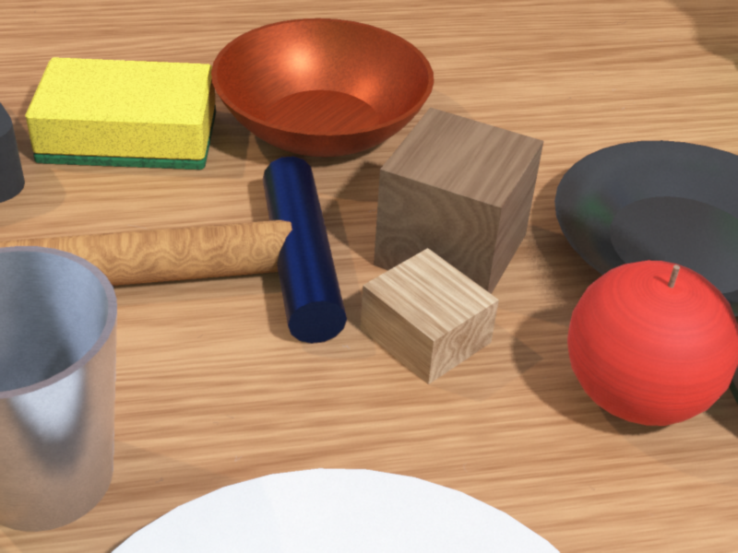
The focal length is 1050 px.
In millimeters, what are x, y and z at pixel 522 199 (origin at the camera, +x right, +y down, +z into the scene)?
(74, -37, 504)

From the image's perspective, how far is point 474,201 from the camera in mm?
469

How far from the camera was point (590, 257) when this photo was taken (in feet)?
1.659

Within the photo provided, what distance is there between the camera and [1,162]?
531 millimetres

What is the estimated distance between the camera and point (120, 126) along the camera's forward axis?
554mm

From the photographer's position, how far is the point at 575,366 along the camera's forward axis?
44.0 cm

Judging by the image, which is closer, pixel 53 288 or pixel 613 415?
pixel 53 288

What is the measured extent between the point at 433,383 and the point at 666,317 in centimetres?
10.8

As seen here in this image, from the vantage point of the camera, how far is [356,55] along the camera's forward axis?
63.3 centimetres

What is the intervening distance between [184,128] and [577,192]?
8.29 inches

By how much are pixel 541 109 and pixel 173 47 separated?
0.237m

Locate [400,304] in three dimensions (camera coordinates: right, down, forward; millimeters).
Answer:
(14, 12, 461)

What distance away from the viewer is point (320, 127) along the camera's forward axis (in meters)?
0.603

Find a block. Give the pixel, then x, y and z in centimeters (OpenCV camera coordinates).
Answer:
(428, 314), at (2.6, 1.7, 45.8)

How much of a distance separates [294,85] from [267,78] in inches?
0.70

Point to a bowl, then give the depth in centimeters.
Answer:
(322, 84), 63.3 centimeters

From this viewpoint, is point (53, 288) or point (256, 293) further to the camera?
point (256, 293)

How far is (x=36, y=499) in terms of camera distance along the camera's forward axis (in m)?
0.380

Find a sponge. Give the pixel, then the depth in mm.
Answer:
(123, 113), 553 mm
